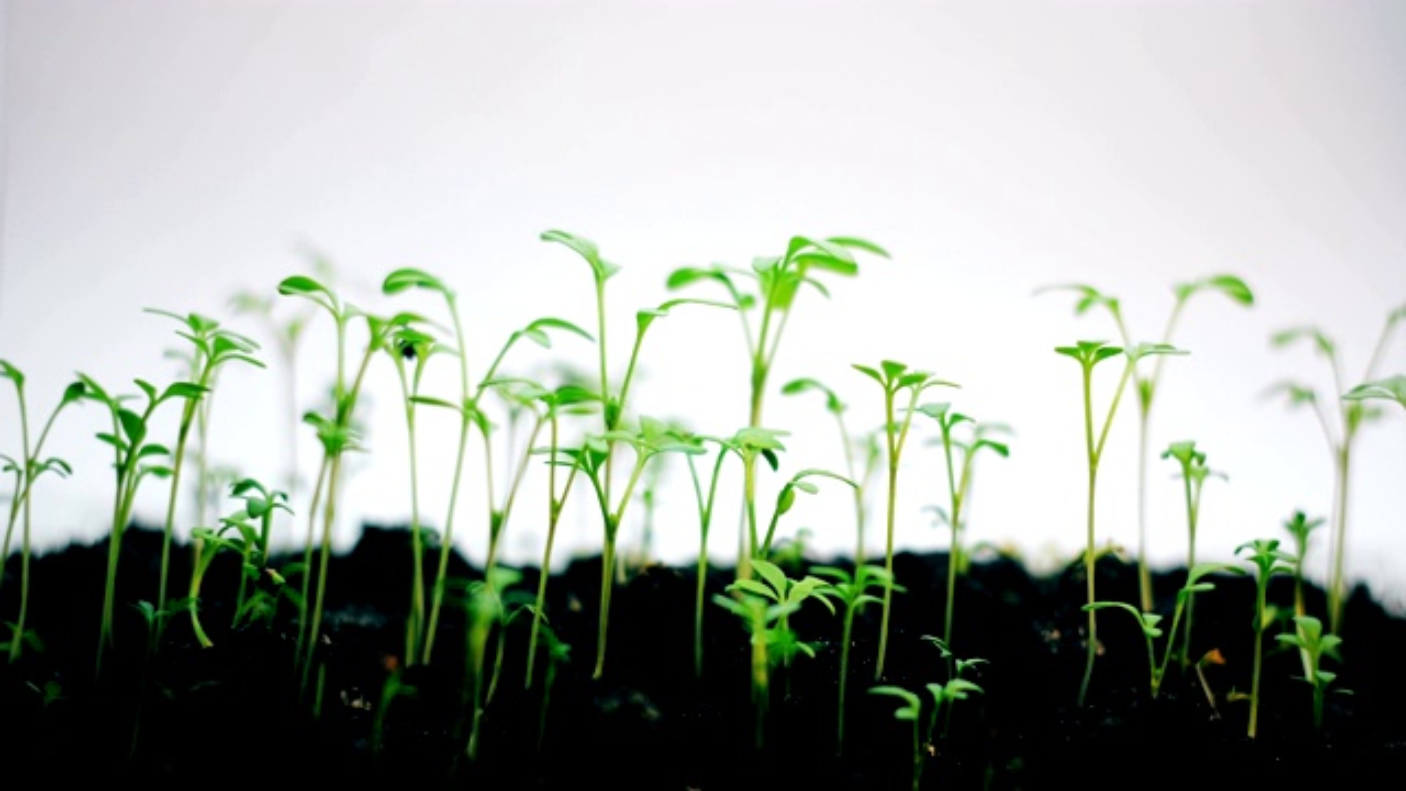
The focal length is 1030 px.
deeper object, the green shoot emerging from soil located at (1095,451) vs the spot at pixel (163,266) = The spot at pixel (163,266).
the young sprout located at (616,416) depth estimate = 0.133 metres.
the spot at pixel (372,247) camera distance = 0.186 metres.
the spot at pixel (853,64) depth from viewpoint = 0.185 metres.
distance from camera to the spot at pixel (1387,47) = 0.179 metres.
